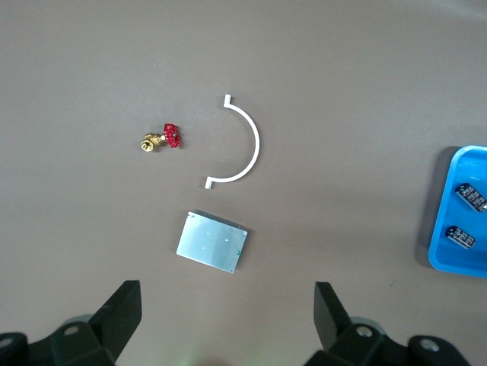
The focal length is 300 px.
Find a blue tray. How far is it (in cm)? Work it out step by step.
Location: (447, 255)
Endpoints: (457, 151), (457, 273)
Size in the image = 273 − 151 = 122 px
Physical size ≈ 25.1 cm
Depth = focal length × physical size / size in the image = 300 × 25.1 / 122 = 61.7 cm
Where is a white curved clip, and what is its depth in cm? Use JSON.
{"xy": [210, 179], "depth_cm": 61.9}
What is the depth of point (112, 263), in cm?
67.9
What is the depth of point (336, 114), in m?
0.609
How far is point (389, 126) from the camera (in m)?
0.607
